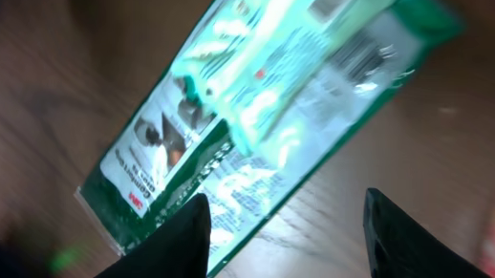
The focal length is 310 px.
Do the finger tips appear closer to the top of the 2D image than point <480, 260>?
Yes.
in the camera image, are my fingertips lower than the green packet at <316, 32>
Yes.
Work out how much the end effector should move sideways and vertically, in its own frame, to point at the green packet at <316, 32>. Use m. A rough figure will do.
Shift 0.02 meters to the right and 0.04 meters up.
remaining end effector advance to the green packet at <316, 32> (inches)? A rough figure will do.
4 inches or so.
